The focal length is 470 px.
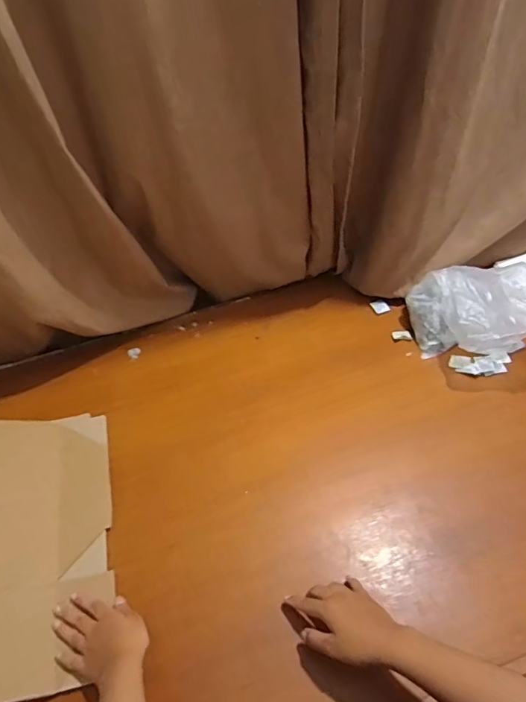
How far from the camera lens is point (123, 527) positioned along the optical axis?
0.682 meters

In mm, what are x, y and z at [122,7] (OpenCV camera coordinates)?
(-160, -387, 545)

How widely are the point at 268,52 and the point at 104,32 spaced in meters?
0.206

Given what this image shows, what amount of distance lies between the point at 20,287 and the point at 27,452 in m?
0.264

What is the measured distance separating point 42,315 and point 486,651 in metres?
0.791

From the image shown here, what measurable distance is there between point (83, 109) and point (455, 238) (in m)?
0.660

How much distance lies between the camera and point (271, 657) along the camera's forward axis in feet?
1.868

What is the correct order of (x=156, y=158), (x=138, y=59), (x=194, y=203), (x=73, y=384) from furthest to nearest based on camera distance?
(x=73, y=384), (x=194, y=203), (x=156, y=158), (x=138, y=59)

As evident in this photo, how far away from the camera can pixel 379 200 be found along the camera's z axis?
861 mm

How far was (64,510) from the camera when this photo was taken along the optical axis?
681 millimetres

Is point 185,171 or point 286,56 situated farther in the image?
point 185,171

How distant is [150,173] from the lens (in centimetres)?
71.5

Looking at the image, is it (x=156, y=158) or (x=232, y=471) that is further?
(x=232, y=471)

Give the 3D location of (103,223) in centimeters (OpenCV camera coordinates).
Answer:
(-25.1, -19.9, 73.8)

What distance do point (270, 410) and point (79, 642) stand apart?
1.467 feet

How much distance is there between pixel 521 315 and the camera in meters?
0.749

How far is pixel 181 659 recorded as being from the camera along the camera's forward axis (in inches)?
22.14

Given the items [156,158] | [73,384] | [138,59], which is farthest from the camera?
[73,384]

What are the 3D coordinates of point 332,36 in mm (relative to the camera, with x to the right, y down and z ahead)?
(89, -405, 631)

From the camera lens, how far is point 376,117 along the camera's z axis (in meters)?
0.788

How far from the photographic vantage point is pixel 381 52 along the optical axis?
2.347 ft

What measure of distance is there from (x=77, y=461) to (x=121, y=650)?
1.032 ft

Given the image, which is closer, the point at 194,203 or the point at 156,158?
the point at 156,158
